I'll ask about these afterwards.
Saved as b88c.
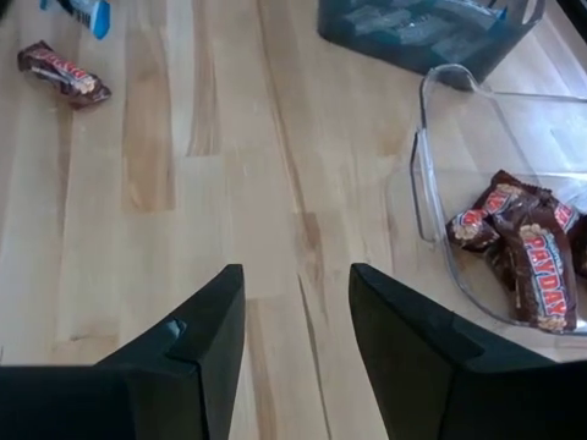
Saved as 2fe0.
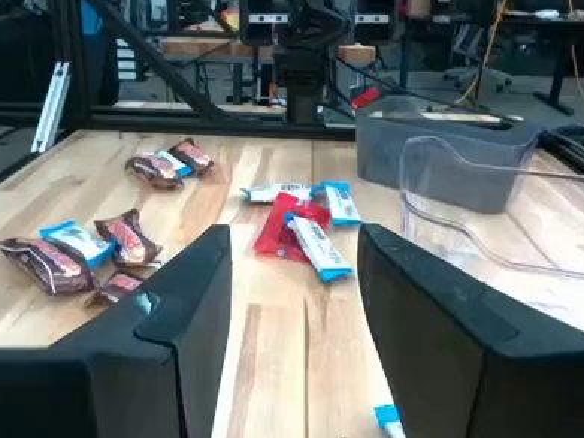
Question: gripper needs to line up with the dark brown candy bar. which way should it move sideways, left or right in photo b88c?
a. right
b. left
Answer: b

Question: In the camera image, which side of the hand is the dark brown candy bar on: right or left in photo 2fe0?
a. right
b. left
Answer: b

